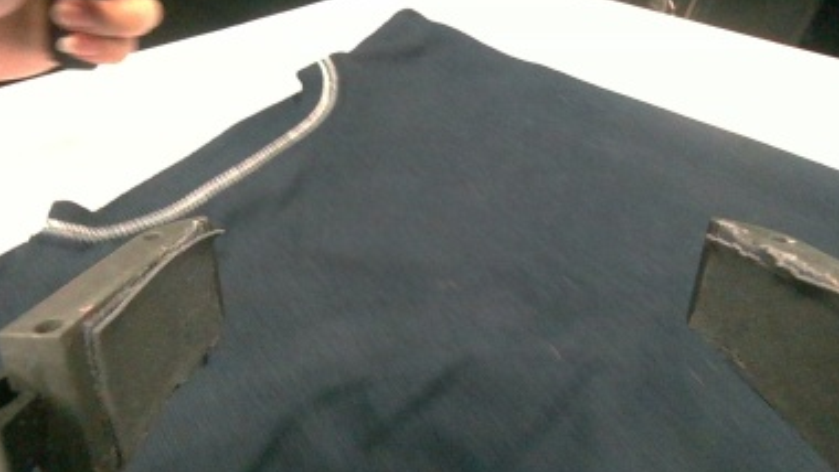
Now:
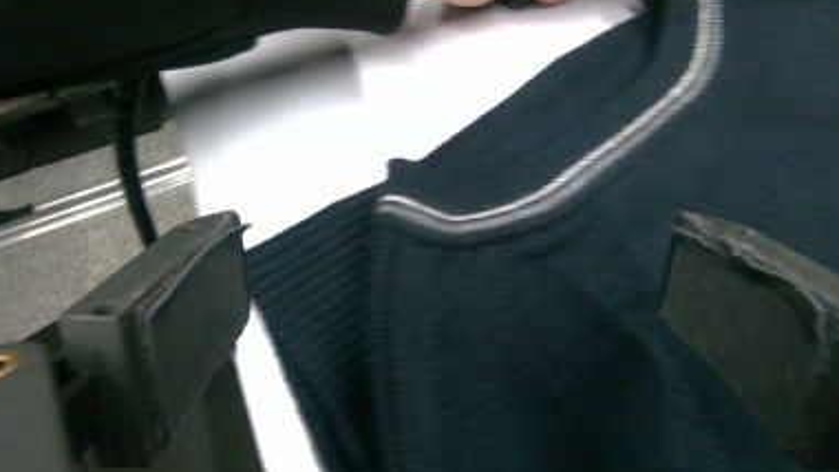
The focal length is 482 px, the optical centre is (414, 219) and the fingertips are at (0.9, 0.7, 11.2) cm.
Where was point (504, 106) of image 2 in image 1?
[190, 159]
